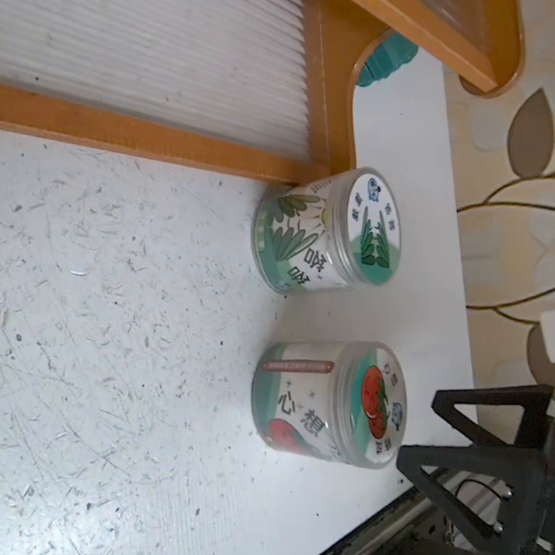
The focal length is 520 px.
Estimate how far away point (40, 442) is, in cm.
28.4
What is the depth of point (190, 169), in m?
0.38
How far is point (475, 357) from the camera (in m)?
0.78
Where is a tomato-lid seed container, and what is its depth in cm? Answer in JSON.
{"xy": [328, 388], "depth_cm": 35.3}
